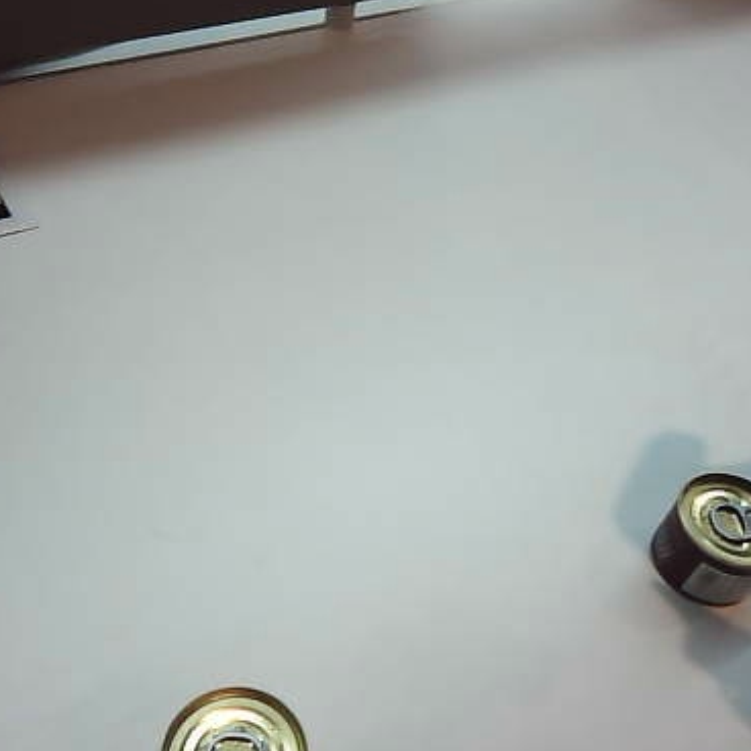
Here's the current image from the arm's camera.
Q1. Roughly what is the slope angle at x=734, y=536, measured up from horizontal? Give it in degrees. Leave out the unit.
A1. 2

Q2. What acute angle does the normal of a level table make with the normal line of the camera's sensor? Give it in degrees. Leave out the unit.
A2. 44

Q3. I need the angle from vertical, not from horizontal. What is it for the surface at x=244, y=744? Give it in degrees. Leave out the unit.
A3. 89

